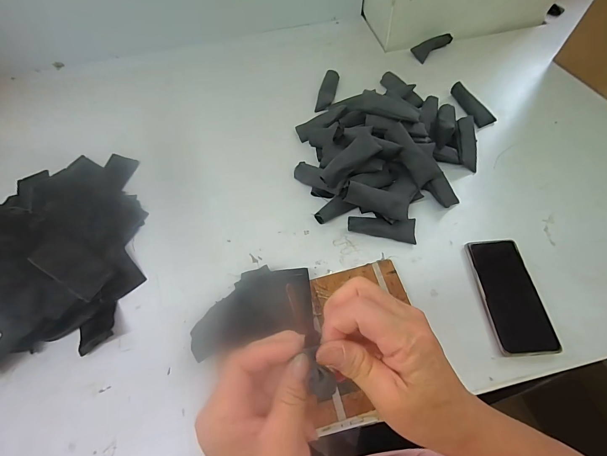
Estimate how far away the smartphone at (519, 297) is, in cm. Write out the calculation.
Edges: (486, 241), (534, 354)
Actual span across the view ≈ 17.2 cm
Span in pixels = √((534 - 486)² + (354 - 241)²) = 123 px
Focal length ≈ 310 px
Depth = focal length · actual span / span in pixels = 310 · 17.2 / 123 = 43.3 cm
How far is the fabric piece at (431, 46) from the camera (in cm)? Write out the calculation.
Edges: (416, 58), (449, 33)
Actual span across the view ≈ 9.6 cm
Span in pixels = √((449 - 416)² + (58 - 33)²) = 41 px
Depth = focal length · actual span / span in pixels = 310 · 9.6 / 41 = 72.6 cm
